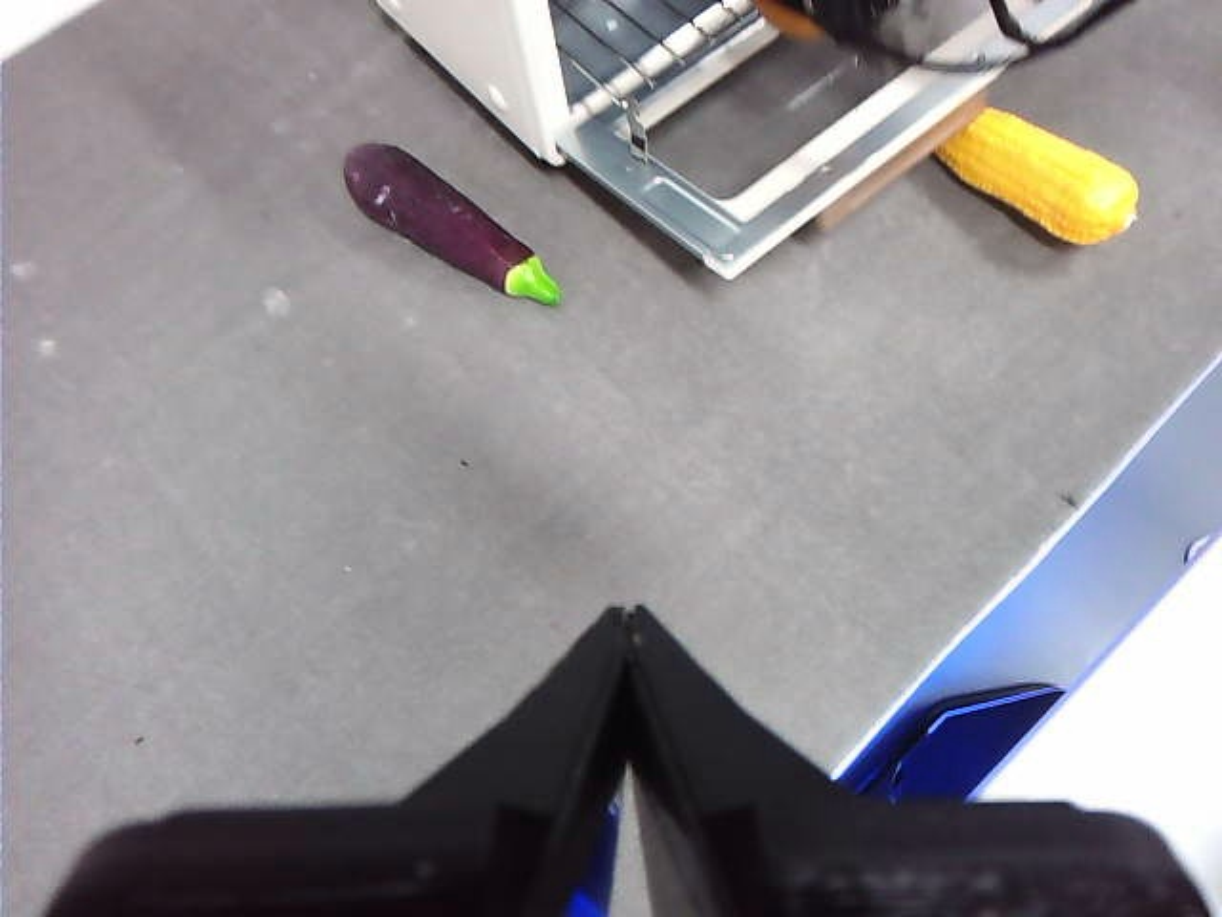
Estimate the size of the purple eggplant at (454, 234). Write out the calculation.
Real size ≈ 16.3 cm
Edge pixels: (347, 154), (547, 304)
Size in pixels = sqrt((547 - 347)^2 + (304 - 154)^2) = 250 px
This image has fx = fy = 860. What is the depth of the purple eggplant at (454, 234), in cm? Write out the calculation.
Depth = focal length * real size / size in pixels = 860 * 16.3 / 250 = 56.1 cm
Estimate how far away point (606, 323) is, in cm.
52.6
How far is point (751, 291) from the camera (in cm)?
52.6
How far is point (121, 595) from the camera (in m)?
0.486
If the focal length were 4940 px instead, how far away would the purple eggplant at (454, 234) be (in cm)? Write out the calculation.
Depth = focal length * real size / size in pixels = 4940 * 16.3 / 250 = 322.1 cm
